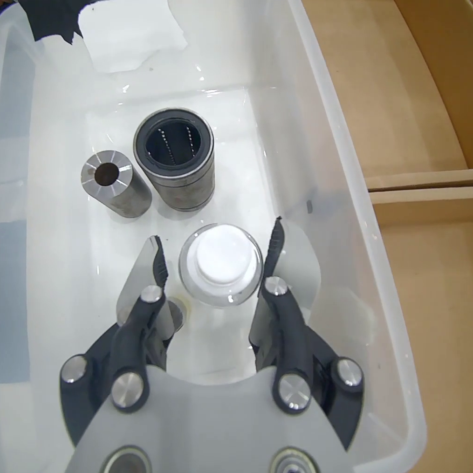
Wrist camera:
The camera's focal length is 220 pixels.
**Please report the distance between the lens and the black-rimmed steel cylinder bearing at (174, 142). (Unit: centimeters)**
15.8 centimeters.

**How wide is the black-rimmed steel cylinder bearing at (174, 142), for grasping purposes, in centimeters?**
4.8 centimeters.

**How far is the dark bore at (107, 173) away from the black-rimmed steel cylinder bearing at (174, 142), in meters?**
0.054 meters.

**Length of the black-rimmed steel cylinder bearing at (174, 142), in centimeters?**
7.3 centimeters.

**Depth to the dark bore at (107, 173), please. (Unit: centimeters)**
16.3 centimeters.

